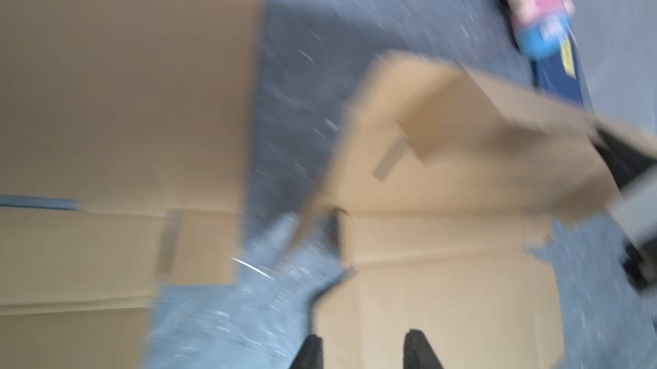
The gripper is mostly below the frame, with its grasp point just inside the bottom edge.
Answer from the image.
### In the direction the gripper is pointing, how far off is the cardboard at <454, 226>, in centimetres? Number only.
23.9

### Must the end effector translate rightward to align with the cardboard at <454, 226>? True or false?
true

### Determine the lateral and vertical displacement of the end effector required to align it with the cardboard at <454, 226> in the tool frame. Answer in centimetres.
11.1 to the right; 12.4 down

